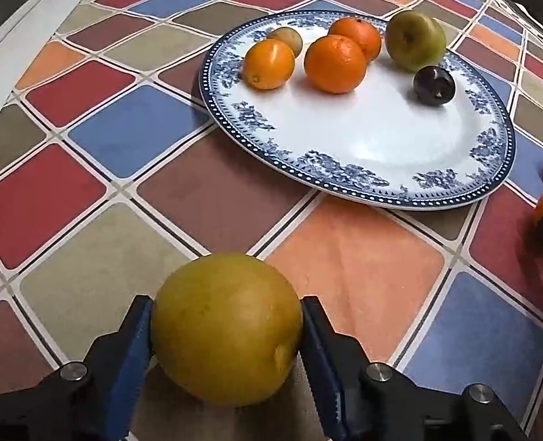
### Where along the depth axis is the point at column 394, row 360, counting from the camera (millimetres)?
Around 129 millimetres.

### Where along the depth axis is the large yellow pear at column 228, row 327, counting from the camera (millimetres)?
Around 87 millimetres.

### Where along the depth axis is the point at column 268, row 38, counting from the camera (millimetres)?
Around 225 millimetres.

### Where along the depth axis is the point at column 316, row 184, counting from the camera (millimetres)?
Around 160 millimetres.

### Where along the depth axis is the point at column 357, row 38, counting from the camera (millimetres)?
Around 224 millimetres.

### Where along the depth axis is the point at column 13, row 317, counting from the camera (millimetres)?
Around 125 millimetres.

